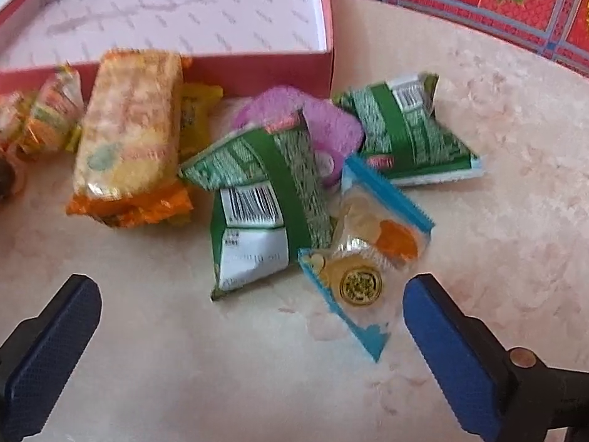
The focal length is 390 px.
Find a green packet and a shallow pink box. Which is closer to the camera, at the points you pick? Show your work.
Green packet: pixel (261, 173), depth: about 13.2 cm
Shallow pink box: pixel (251, 18), depth: about 27.2 cm
Depths: 13.2 < 27.2
Closer: green packet
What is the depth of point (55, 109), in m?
0.177
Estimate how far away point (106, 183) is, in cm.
13.4
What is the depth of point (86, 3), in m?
0.316
